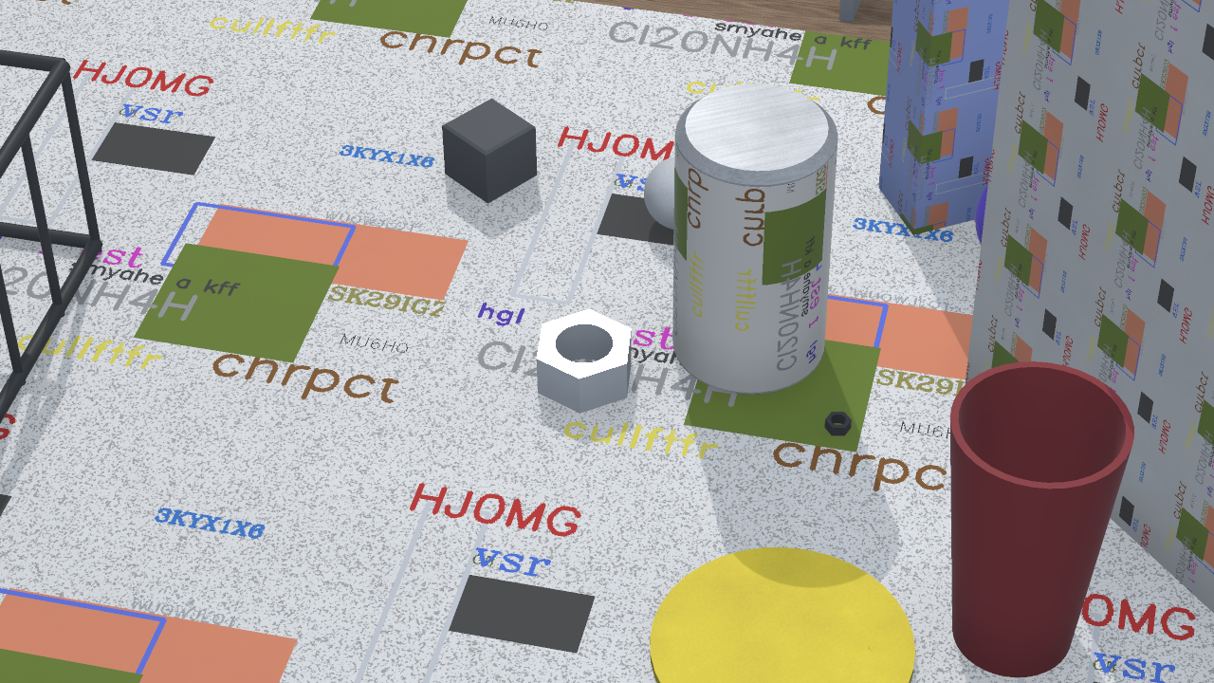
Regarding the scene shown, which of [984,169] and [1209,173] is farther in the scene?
[984,169]

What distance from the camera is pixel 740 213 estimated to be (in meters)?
1.04

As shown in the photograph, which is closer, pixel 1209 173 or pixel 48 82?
pixel 1209 173

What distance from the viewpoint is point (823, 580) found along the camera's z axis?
1026mm

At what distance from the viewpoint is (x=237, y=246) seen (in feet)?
3.89

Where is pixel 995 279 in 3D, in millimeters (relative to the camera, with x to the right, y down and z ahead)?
(159, -25, 1061)

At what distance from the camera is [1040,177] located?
100.5 centimetres

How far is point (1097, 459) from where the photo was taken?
96.1 cm

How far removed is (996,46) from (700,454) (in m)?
0.22

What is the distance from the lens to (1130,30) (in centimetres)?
92.3

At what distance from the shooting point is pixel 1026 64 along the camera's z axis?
0.98 metres

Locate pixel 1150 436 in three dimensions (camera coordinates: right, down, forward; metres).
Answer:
(0.211, 0.037, 1.007)

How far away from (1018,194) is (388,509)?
0.933ft

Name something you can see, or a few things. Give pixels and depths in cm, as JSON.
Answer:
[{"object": "block", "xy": [489, 150], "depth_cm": 118.8}]

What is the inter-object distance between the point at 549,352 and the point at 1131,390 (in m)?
0.25

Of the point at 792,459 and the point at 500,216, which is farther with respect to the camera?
the point at 500,216

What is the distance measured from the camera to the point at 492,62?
4.234 feet

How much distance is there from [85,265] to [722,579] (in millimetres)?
339
